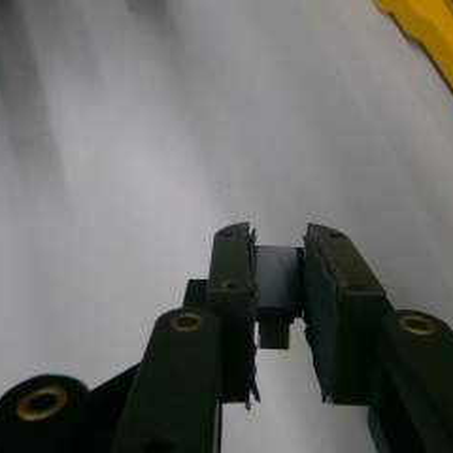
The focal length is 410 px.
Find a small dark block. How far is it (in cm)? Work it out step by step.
Pixel: (276, 284)
Edges: (279, 246), (279, 348)
Size in pixels = 348 − 246 = 102 px
Actual size ≈ 2.4 cm
Distance from the camera = focal length × actual size / size in pixels = 410 × 2.4 / 102 = 9.6 cm
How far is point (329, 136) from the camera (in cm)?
20.3
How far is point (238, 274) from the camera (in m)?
0.080
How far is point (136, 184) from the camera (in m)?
0.204
